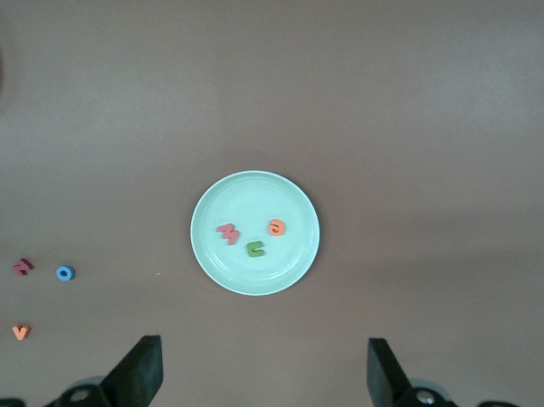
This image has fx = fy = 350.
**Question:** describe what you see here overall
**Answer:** a round turquoise plate sits on a plain grey-brown surface with three small colorful letters on it. three more small letter-like pieces lie off to the left, and dark gripper parts poke in along the bottom edge.

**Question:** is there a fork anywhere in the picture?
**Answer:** no, there's no fork in view.

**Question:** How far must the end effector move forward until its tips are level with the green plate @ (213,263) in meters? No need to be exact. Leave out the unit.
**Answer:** 0.40

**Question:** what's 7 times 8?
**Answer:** it's 56

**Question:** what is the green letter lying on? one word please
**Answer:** plate

